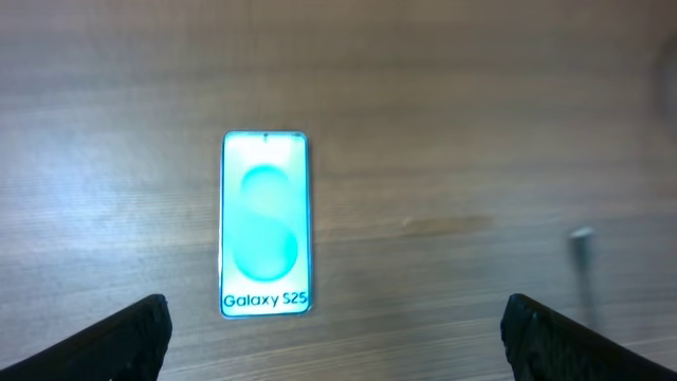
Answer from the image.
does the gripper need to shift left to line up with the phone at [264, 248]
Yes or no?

yes

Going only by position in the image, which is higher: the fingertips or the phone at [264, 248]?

the phone at [264, 248]

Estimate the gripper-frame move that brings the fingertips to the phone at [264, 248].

left: 5.8 cm; down: 8.7 cm; forward: 15.3 cm

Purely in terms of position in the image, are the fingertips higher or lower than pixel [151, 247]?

lower

